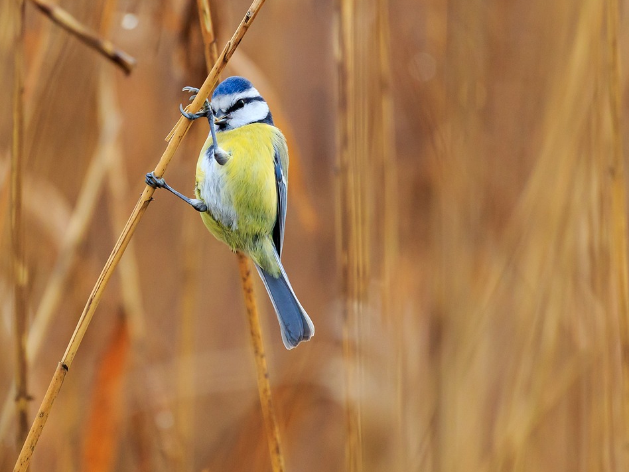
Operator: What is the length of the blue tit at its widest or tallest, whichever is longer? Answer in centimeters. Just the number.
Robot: 11.0
